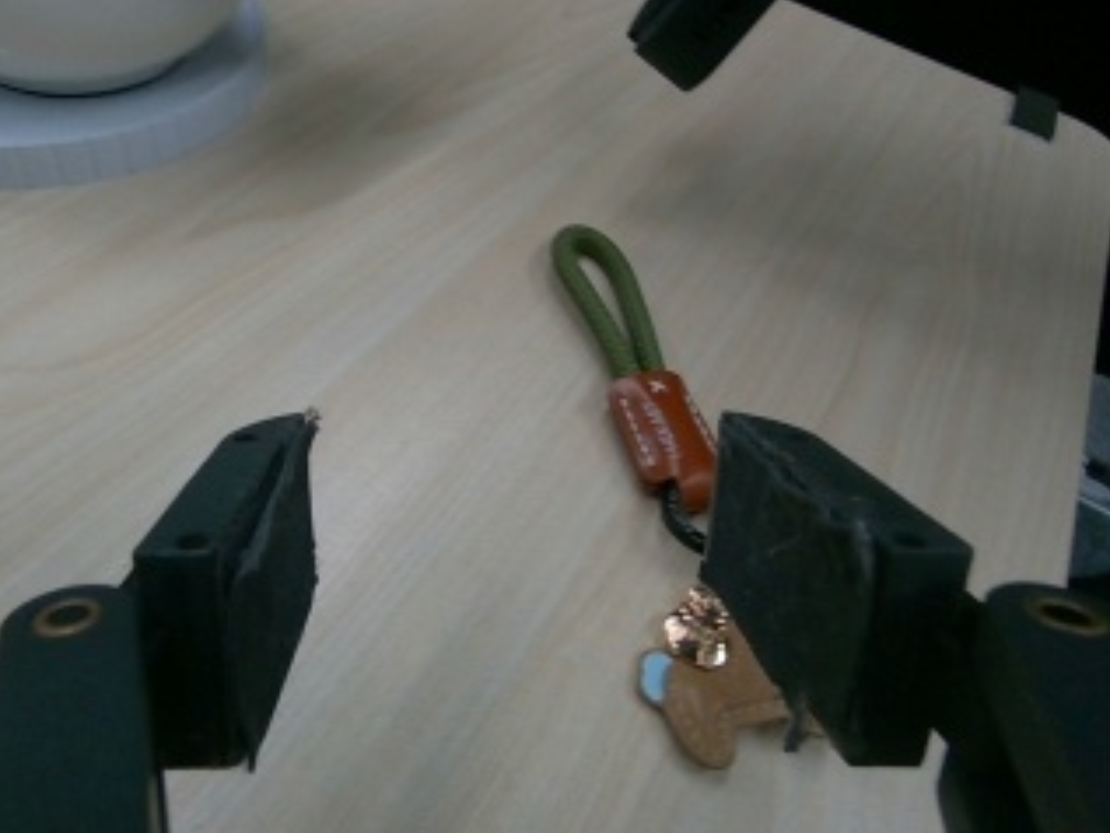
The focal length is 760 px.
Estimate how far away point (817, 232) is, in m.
0.28
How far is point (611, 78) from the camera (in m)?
0.33
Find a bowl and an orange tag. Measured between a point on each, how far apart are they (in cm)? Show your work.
Bowl: at (57, 43), depth ≈ 20.9 cm
Orange tag: at (660, 421), depth ≈ 20.0 cm
Difference across the image ≈ 19.5 cm
Depth difference = 20.9 − 20.0 = 0.9 cm
Distance = √(difference across the image² + depth difference²) = √(19.5² + 0.9²) = 19.5 cm
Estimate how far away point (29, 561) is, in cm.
16.4
